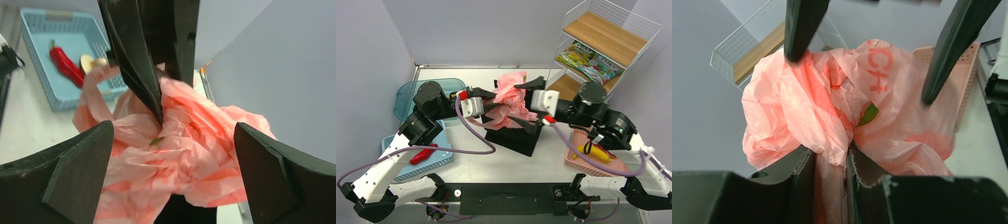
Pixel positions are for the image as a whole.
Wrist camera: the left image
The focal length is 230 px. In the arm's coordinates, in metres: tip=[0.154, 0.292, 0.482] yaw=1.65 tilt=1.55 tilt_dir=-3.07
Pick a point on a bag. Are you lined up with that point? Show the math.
Bag: at (193, 146)
Going straight down, the gripper lands at: (147, 147)
Gap right in the picture ≈ 0.010 m
Gap up in the picture ≈ -0.015 m
Picture right, in the arm's axes = (cos(yaw), sin(yaw)) = (cos(1.65), sin(1.65)) = (-0.079, 0.997)
Picture up, in the arm's axes = (-sin(yaw), cos(yaw)) = (-0.997, -0.079)
Move = gap right × picture right + gap up × picture up = 0.010 × (-0.079, 0.997) + (-0.015) × (-0.997, -0.079) = (0.014, 0.011) m
Goal = tip + move = (0.154, 0.292) + (0.014, 0.011) = (0.168, 0.303) m
Distance to move = √(0.014² + 0.011²) = 0.018 m
Lined up (within 0.02 m)? 0.018 < 0.02, so yes
